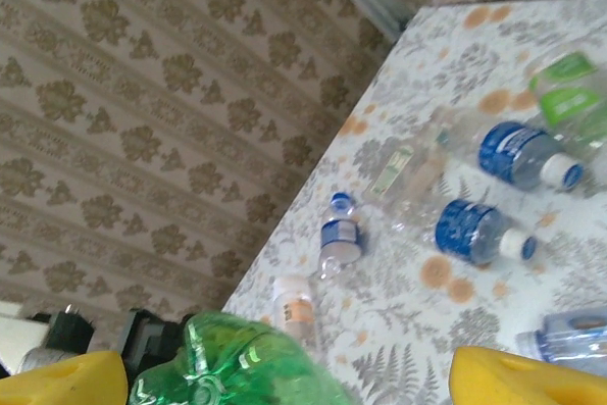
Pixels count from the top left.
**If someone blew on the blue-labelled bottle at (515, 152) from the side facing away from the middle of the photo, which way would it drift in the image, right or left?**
Left

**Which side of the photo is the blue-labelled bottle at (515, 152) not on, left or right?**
Left

